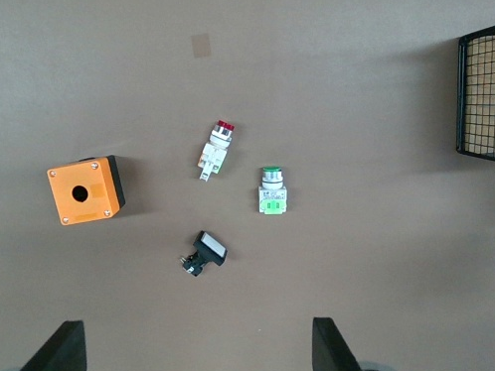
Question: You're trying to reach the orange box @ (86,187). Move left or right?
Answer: Left.

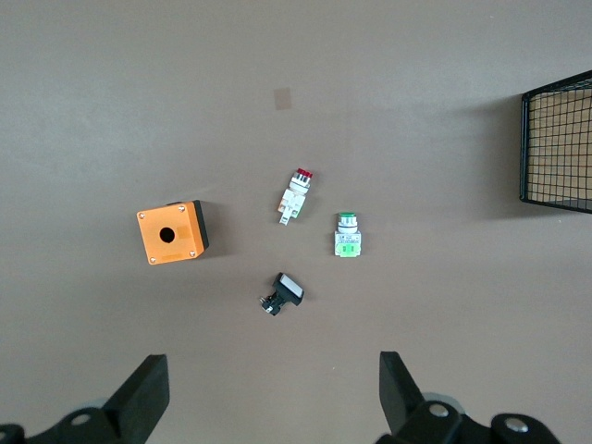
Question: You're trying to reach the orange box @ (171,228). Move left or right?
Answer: Left.

